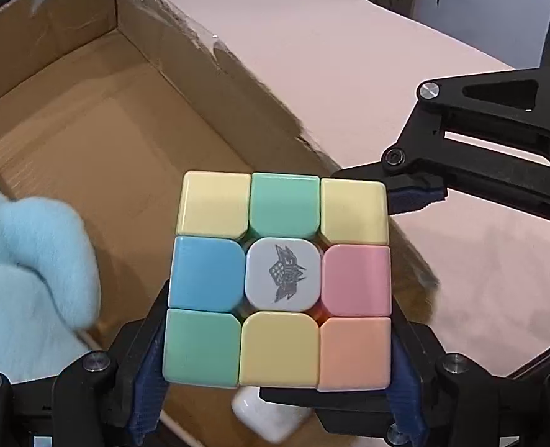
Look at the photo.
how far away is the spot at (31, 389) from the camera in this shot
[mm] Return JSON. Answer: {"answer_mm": 74}
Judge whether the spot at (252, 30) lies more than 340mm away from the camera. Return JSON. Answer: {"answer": true}
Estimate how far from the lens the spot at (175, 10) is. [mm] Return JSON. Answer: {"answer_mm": 244}
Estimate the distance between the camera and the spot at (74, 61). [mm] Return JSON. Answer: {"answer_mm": 286}
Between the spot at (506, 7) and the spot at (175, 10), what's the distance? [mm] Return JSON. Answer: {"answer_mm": 1764}
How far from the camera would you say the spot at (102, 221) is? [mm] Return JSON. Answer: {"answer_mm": 258}
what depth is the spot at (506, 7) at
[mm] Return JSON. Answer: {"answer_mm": 1321}
